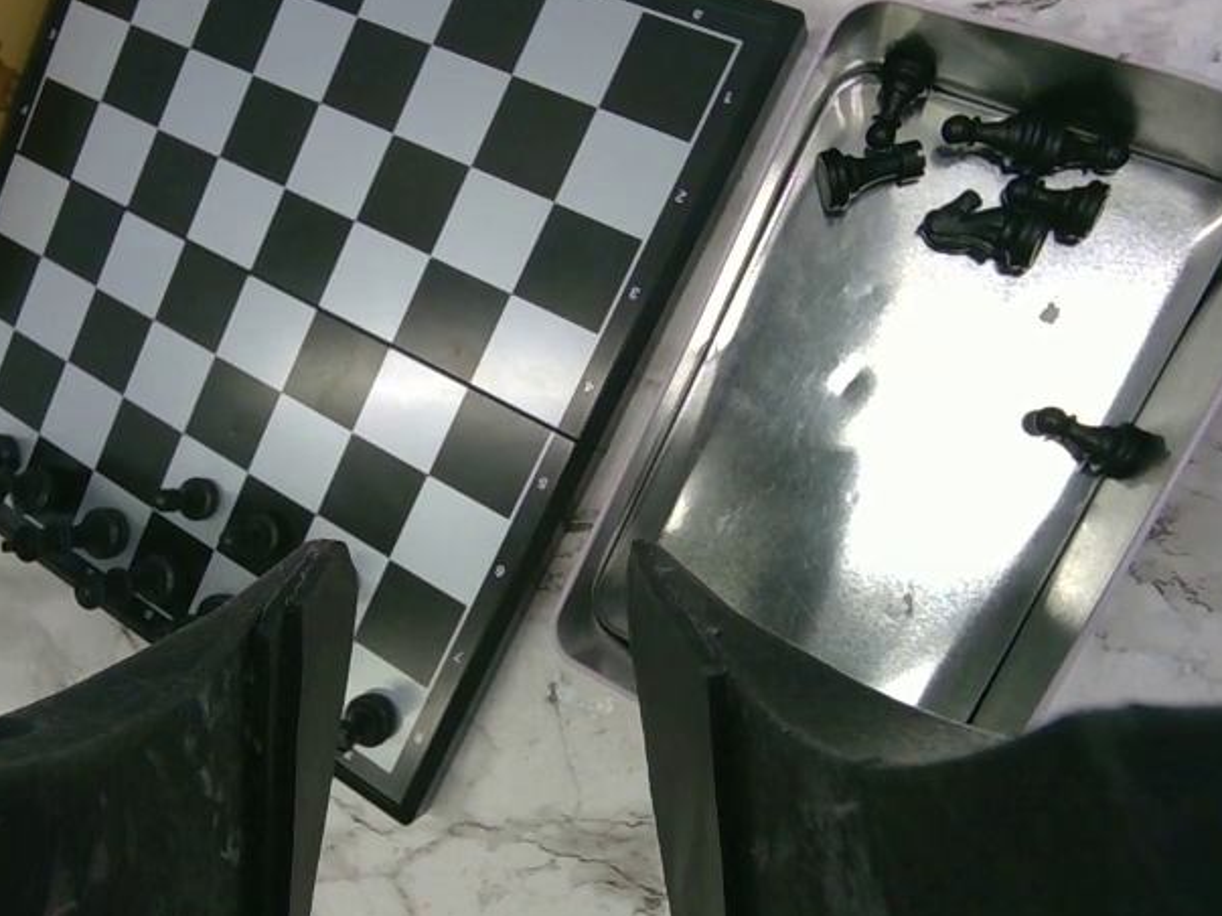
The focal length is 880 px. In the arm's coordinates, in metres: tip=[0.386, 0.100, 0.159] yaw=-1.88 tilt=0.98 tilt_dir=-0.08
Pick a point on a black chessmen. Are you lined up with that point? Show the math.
Black chessmen: at (987, 234)
Going straight down, the gripper lands at: (646, 533)
Offset right in the picture ≈ 0.099 m
Offset up in the picture ≈ 0.081 m
Picture right, in the arm's axes = (cos(yaw), sin(yaw)) = (cos(-1.88), sin(-1.88)) = (-0.304, -0.953)
Picture up, in the arm's axes = (-sin(yaw), cos(yaw)) = (0.953, -0.304)
Move = offset right · picture right + offset up · picture up = 0.099 · (-0.304, -0.953) + 0.081 · (0.953, -0.304) = (0.047, -0.119) m
Target = tip + move = (0.386, 0.100) + (0.047, -0.119) = (0.433, -0.019) m
Length of the move = √(0.047² + (-0.119)²) = 0.128 m
Lined up (within 0.02 m)? 0.128 ≥ 0.02, so no
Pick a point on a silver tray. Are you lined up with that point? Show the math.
Silver tray: at (825, 463)
Going straight down, the gripper lands at: (646, 533)
Offset right in the picture ≈ 0.054 m
Offset up in the picture ≈ 0.021 m
Picture right, in the arm's axes = (cos(yaw), sin(yaw)) = (cos(-1.88), sin(-1.88)) = (-0.304, -0.953)
Picture up, in the arm's axes = (-sin(yaw), cos(yaw)) = (0.953, -0.304)
Move = offset right · picture right + offset up · picture up = 0.054 · (-0.304, -0.953) + 0.021 · (0.953, -0.304) = (0.004, -0.058) m
Target = tip + move = (0.386, 0.100) + (0.004, -0.058) = (0.390, 0.042) m
Length of the move = √(0.004² + (-0.058)²) = 0.058 m
Lined up (within 0.02 m)? 0.058 ≥ 0.02, so no
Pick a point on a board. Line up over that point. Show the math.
Board: at (365, 163)
Going straight down, the gripper lands at: (646, 533)
Offset right in the picture ≈ -0.090 m
Offset up in the picture ≈ 0.126 m
Picture right, in the arm's axes = (cos(yaw), sin(yaw)) = (cos(-1.88), sin(-1.88)) = (-0.304, -0.953)
Picture up, in the arm's axes = (-sin(yaw), cos(yaw)) = (0.953, -0.304)
Move = offset right · picture right + offset up · picture up = -0.090 · (-0.304, -0.953) + 0.126 · (0.953, -0.304) = (0.147, 0.047) m
Target = tip + move = (0.386, 0.100) + (0.147, 0.047) = (0.533, 0.147) m
Length of the move = √(0.147² + 0.047²) = 0.154 m
Lined up already (within 0.02 m)? 0.154 ≥ 0.02, so no
